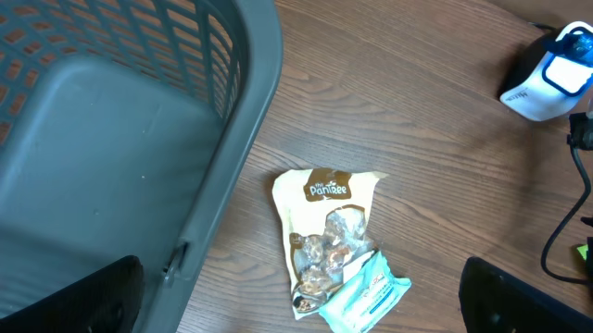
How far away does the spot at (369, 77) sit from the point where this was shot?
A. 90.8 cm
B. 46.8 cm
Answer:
B.
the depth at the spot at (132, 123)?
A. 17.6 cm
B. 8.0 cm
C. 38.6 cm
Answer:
C.
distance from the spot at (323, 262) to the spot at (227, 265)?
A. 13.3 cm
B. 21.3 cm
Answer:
A.
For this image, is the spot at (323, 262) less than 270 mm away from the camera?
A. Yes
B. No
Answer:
B.
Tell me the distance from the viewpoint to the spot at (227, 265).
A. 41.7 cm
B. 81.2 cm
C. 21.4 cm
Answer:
A.
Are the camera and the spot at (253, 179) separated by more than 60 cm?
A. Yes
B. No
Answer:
B.
